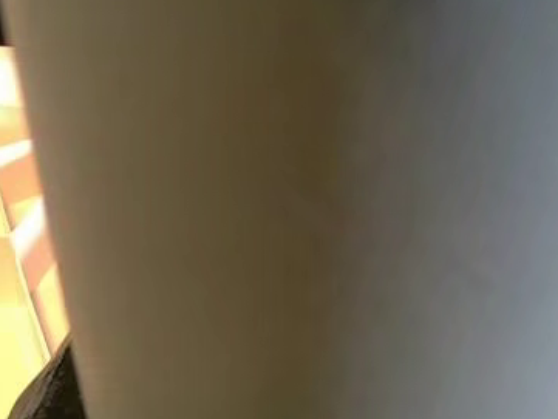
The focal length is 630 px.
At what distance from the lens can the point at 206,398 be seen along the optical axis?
5.8cm

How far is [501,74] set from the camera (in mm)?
45

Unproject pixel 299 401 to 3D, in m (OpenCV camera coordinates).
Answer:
(0.002, 0.017, 0.056)

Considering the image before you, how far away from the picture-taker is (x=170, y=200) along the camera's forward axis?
0.051 metres

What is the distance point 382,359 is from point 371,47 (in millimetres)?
26

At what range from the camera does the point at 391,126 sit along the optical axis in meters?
0.046

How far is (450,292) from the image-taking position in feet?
0.169

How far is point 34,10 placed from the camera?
0.170ft

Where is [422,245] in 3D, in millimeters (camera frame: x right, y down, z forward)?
(11, 3, 50)

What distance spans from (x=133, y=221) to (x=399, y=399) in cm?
2.8

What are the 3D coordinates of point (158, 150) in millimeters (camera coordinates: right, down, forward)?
(-10, -5, 50)

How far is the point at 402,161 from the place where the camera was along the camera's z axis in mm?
47

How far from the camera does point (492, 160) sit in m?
0.047

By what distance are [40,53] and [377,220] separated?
0.107 feet

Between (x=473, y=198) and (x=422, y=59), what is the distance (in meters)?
0.012

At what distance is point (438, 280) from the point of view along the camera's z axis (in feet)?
0.168
